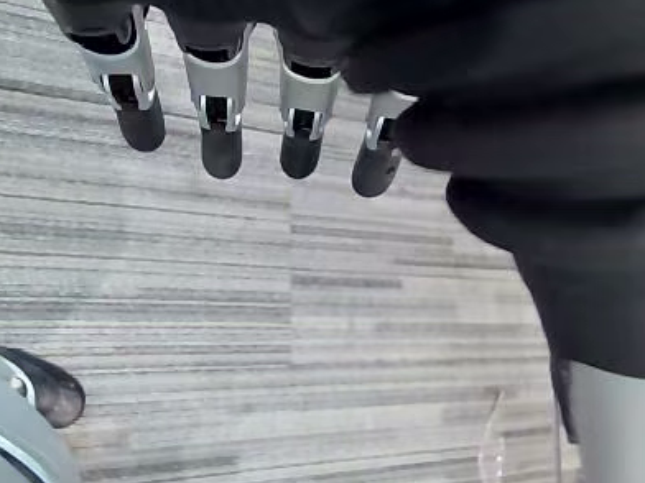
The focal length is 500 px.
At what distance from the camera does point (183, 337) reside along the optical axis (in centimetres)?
59.5

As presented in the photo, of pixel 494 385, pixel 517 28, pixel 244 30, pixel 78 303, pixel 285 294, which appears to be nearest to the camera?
pixel 517 28

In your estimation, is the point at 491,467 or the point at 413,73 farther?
the point at 491,467

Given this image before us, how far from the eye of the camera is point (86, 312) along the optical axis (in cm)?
55.3

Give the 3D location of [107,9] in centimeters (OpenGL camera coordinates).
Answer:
(-3.7, 3.9, -8.7)

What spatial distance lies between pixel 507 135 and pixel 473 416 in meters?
0.780

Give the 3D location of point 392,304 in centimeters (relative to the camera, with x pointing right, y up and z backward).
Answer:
(10.2, -9.5, -72.6)

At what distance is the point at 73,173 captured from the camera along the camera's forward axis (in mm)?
566

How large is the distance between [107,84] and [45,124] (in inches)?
19.61

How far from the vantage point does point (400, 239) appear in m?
0.747

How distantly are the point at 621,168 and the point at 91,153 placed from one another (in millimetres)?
606

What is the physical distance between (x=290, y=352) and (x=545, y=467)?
0.494 metres

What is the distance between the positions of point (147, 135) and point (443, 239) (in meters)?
0.666

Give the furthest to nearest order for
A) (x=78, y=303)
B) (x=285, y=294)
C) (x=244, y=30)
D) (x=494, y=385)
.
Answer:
(x=494, y=385)
(x=285, y=294)
(x=78, y=303)
(x=244, y=30)

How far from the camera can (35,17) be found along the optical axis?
57.0cm

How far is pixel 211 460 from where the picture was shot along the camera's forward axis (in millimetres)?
591

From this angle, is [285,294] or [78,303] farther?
[285,294]

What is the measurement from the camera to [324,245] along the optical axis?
0.692 meters

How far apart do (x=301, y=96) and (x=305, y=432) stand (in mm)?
590

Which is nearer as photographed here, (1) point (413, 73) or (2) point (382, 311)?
(1) point (413, 73)

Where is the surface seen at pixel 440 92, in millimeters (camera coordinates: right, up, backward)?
(15, 19, -66)

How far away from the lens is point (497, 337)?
2.630 ft

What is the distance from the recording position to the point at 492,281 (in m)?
0.812
